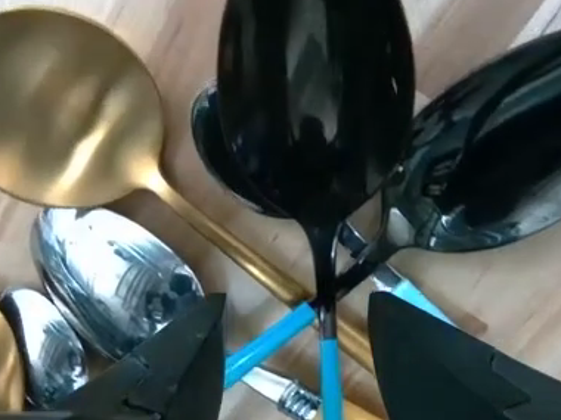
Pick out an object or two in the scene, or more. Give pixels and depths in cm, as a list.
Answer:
- gold spoon (56, 111): 12.1 cm

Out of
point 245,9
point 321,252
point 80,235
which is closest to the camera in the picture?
point 245,9

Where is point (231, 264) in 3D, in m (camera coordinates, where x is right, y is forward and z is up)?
(-0.015, 0.139, -0.016)

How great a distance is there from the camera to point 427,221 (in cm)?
11.5

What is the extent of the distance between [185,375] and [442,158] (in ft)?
0.25

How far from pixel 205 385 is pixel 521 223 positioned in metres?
0.08

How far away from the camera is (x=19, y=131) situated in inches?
4.73

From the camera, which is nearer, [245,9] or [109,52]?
[245,9]

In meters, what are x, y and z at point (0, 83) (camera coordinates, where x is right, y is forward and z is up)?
(-0.068, 0.114, 0.031)

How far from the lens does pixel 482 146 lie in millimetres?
107

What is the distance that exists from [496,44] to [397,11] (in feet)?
0.14

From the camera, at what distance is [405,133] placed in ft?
0.34

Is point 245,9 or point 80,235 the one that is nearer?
point 245,9

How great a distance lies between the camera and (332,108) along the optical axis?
0.10 m

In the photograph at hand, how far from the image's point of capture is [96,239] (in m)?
0.13

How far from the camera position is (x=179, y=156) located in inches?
5.29

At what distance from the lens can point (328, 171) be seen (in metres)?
0.10

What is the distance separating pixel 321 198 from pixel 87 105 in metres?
0.07
